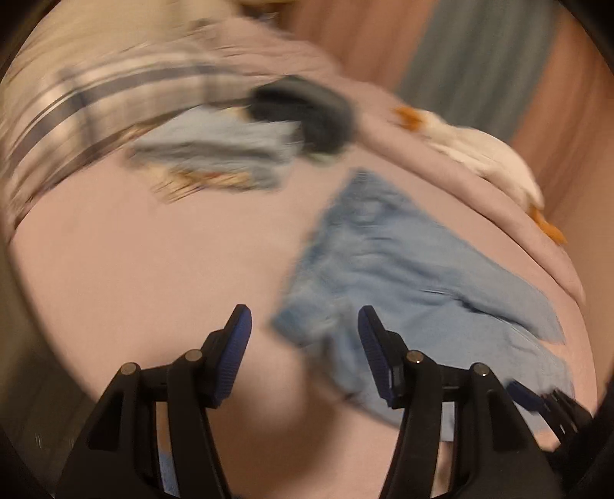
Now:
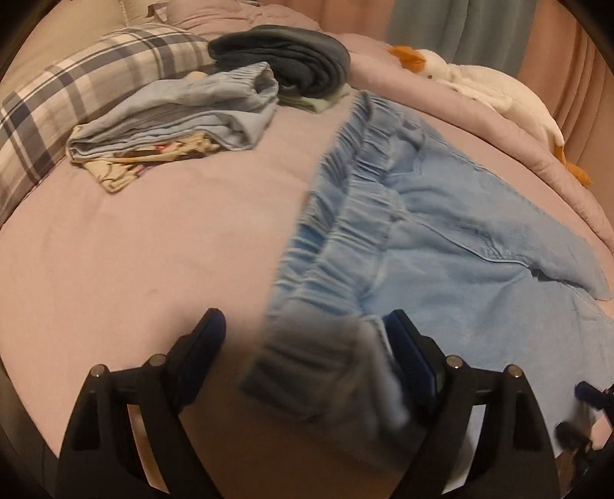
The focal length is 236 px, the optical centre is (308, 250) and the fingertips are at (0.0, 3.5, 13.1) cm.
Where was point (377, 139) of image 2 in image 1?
[362, 201]
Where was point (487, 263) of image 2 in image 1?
[419, 291]
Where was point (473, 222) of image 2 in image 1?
[416, 264]
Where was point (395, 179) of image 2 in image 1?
[367, 229]
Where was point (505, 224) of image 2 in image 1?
[445, 268]
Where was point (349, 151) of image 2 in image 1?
[340, 210]
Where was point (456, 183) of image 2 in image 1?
[414, 236]
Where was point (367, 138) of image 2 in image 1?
[355, 200]
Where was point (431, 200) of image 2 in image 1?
[390, 246]
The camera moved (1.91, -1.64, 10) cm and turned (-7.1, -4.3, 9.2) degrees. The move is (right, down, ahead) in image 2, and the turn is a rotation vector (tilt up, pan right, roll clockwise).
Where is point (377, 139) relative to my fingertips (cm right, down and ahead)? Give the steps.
In image 1: (362, 201)
Lens distortion: too large to triangulate
Depth by eye: about 16.7 cm
Right of the camera: about 5.5 cm
Down from the camera: about -8.8 cm
From the fingertips = (right, down, depth) - fingertips = (5.5, -8.8, 16.7) - (0.0, 3.5, 13.1) = (5.5, -12.3, 3.6) cm
Would the fingertips close on that exact spot? no
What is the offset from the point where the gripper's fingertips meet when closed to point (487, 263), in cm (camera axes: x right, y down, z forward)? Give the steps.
In image 1: (419, 291)
Lens distortion: too large to triangulate
Depth by eye: about 13.6 cm
Right of the camera: about 13.1 cm
Down from the camera: about 0.9 cm
From the fingertips = (right, down, depth) - fingertips = (13.1, 0.9, 13.6) - (0.0, 3.5, 13.1) = (13.1, -2.6, 0.5) cm
Would the fingertips close on that exact spot? no
